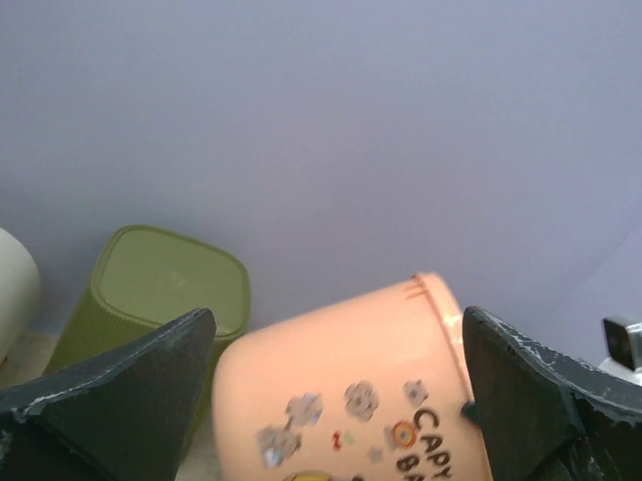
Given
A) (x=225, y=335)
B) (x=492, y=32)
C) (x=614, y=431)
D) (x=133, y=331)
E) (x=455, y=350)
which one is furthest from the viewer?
(x=492, y=32)

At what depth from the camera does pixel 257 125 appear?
64.0 centimetres

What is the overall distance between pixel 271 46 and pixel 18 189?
1.350 ft

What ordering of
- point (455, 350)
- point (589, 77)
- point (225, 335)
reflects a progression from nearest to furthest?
point (455, 350)
point (225, 335)
point (589, 77)

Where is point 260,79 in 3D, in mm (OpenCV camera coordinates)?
(-82, -221, 605)

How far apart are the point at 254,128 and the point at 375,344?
0.390 meters

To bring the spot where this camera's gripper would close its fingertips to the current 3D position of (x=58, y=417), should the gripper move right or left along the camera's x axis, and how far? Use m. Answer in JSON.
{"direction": "left", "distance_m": 0.047}

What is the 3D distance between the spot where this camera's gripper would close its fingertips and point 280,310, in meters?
0.711

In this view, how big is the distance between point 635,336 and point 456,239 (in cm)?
48.4

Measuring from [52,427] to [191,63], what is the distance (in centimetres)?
59.1

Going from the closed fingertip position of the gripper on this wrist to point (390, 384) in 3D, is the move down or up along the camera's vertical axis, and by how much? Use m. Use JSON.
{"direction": "down", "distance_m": 0.099}

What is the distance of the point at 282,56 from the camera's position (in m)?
0.591

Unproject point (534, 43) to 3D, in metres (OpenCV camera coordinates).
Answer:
(0.320, -0.296, 0.621)

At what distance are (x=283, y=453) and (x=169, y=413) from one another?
294mm

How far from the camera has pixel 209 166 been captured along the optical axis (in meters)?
0.665

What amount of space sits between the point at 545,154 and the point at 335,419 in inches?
24.09

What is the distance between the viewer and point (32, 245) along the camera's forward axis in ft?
2.289

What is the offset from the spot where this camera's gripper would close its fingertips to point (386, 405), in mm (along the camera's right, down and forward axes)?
(50, 116, 217)

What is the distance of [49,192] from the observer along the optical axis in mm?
657

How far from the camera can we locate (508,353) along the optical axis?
104 mm

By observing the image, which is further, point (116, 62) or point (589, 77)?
point (589, 77)

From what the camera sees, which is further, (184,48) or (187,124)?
(187,124)

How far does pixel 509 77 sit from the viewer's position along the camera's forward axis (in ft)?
2.116

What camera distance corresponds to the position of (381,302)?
1.388 ft

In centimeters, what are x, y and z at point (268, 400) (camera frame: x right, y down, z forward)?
(-4.6, 14.1, 38.4)

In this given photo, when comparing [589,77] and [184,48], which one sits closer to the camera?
[184,48]

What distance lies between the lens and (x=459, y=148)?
70.2cm
